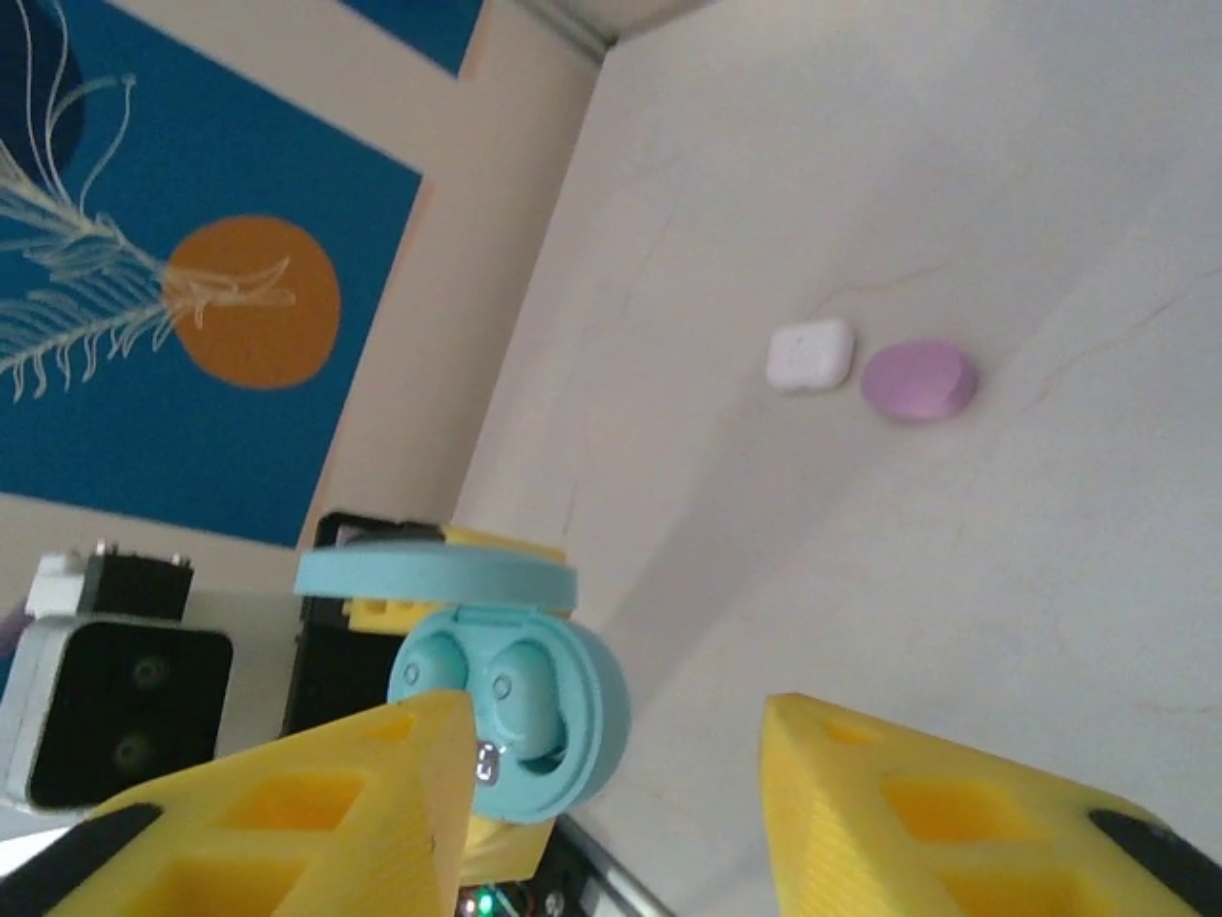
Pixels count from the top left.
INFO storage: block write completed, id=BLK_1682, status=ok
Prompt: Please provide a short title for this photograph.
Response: Robot Gripper and Earbud Cases

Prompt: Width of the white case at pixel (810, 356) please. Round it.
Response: It's about 5 cm across.

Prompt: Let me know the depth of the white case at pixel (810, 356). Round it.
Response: Close to 47 cm.

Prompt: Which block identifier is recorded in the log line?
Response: The recorded block identifier is BLK_1682.

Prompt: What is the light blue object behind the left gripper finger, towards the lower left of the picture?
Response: It is an open charging case containing a pair of earbuds.

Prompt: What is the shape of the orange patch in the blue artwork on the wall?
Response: The orange patch is a rounded, roughly circular shape.

